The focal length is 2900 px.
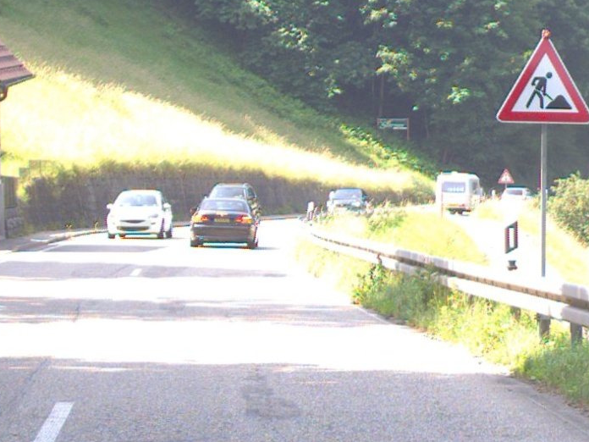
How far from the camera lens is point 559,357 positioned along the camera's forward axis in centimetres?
2317

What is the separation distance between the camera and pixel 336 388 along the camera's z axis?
21.6m

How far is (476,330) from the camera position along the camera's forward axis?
94.4 ft

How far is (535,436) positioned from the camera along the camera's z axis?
17555 millimetres

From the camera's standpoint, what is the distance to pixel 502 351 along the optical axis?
26008 millimetres

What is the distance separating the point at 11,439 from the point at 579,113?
29.8ft

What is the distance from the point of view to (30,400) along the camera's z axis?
800 inches

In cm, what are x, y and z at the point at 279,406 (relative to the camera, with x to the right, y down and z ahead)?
(-10, 125, 1971)

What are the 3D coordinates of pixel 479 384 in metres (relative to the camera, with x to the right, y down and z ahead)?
(1.42, 1.25, 22.21)

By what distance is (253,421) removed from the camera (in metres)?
18.7

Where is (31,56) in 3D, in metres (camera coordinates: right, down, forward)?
(-6.77, -4.21, 75.09)

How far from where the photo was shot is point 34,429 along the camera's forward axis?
18.0 m

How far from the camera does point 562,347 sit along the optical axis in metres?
24.5
